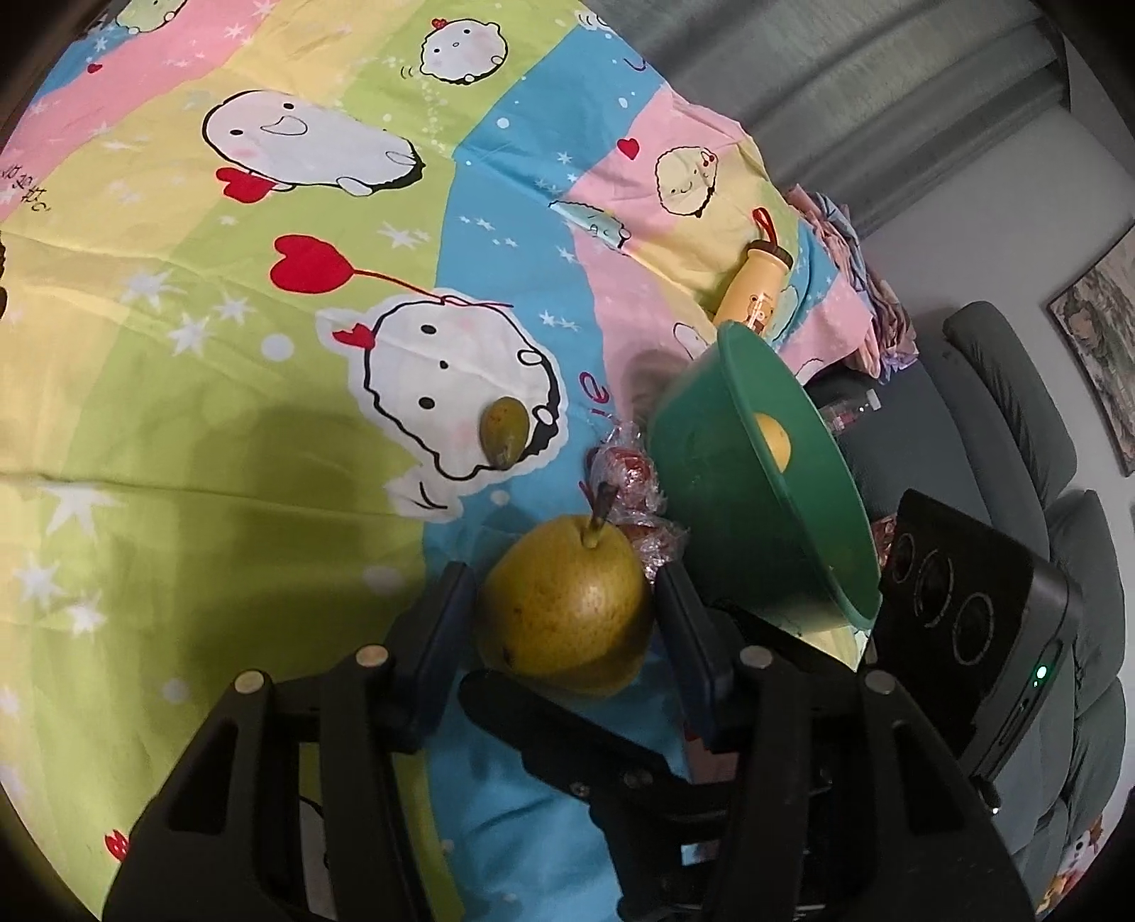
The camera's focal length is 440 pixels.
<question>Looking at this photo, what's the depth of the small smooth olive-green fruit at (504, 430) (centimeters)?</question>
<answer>16.8 centimeters</answer>
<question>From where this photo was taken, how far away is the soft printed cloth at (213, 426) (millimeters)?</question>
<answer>99 millimeters</answer>
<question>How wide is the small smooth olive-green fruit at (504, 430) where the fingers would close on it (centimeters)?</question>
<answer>2.0 centimeters</answer>
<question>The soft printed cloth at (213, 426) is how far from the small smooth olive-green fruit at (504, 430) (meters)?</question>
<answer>0.108 meters</answer>
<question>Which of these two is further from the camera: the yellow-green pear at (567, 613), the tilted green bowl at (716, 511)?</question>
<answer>The tilted green bowl</answer>
